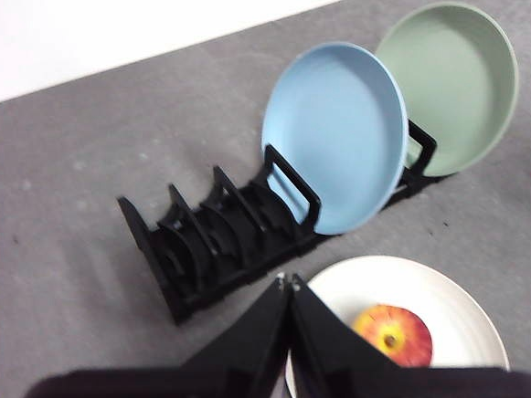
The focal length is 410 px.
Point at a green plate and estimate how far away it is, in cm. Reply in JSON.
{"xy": [449, 57], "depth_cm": 49.5}
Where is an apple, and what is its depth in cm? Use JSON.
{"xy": [392, 329], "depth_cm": 34.9}
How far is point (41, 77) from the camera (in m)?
0.648
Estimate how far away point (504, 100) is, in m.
0.443
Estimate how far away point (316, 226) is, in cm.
46.2
